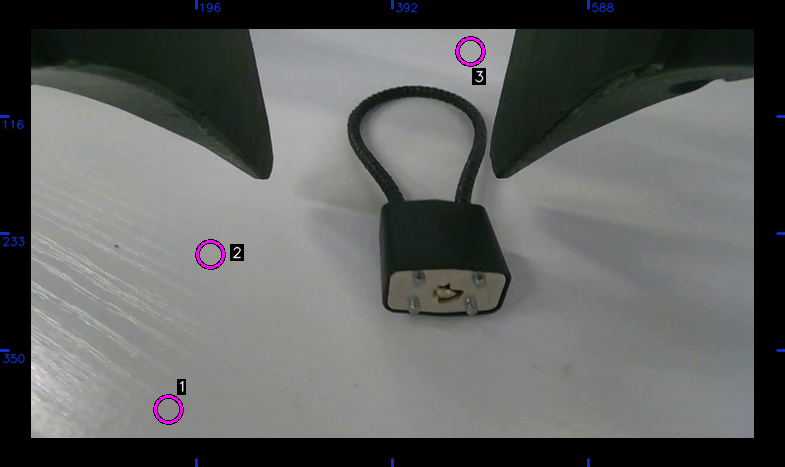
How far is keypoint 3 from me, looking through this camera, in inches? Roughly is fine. 11 inches
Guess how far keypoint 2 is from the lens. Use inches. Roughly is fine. 6 inches
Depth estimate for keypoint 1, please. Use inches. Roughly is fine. 4 inches
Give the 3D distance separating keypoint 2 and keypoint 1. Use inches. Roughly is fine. 2 inches
